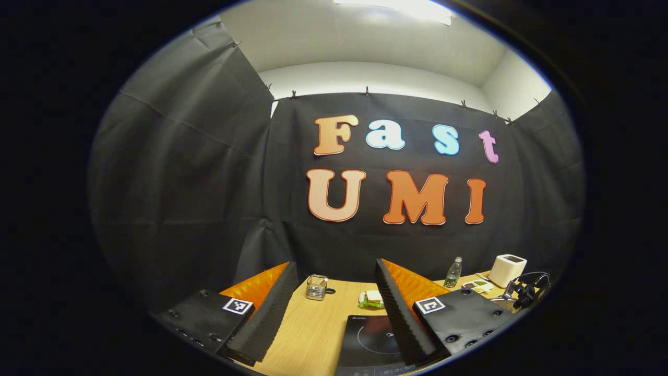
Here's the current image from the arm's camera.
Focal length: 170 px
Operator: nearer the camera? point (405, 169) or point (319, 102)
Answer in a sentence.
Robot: Of point (405, 169) and point (319, 102), the lower depth value goes to point (405, 169).
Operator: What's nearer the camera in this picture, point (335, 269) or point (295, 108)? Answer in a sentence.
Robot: Of the two, point (335, 269) and point (295, 108), the one nearest the camera is point (335, 269).
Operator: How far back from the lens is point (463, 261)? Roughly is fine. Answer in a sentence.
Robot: The depth of point (463, 261) is 26 in.
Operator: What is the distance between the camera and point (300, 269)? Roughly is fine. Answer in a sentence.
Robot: The range from the camera to point (300, 269) is 35 in.
